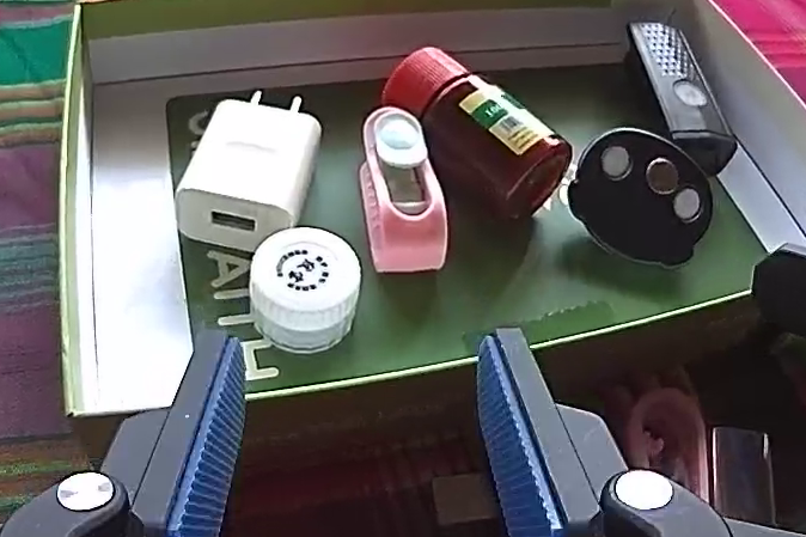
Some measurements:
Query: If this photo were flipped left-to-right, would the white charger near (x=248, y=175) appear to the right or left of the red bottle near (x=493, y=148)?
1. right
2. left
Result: 1
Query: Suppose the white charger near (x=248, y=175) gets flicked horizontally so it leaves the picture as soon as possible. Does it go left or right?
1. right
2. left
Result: 2
